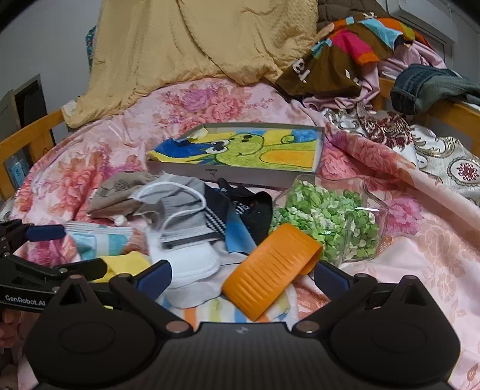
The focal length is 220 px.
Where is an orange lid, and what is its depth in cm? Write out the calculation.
Position in the image: (287, 253)
Edges: (253, 250), (287, 284)
Size in pixels = √((287 − 253)² + (284 − 250)²) = 48 px
True size ≈ 4.0 cm
Distance from the camera = focal length × true size ÷ size in pixels = 220 × 4.0 ÷ 48 = 18.3 cm
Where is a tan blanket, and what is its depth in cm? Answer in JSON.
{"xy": [150, 45], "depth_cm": 76.9}
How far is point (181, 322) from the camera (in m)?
0.058
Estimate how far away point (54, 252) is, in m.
0.245
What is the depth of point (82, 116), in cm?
65.3
